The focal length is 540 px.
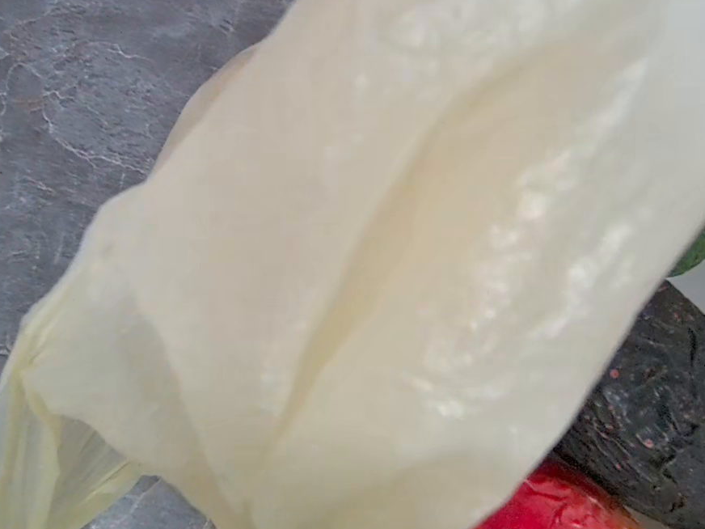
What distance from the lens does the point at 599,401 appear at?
0.452ft

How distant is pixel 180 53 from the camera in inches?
6.53

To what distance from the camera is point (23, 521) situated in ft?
0.475

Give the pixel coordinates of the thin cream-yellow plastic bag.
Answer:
(401, 174)

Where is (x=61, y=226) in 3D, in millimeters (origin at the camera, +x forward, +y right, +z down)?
(154, -84, -11)

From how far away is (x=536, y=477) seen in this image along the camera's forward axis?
5.64 inches

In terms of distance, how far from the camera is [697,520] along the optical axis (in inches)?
5.86

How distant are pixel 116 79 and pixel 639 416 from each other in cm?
16.8

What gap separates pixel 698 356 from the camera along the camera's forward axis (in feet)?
0.462

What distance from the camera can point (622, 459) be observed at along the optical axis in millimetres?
141

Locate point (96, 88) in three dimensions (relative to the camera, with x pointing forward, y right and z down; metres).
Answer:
(0.159, -0.077, -0.050)

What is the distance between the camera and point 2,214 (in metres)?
0.151
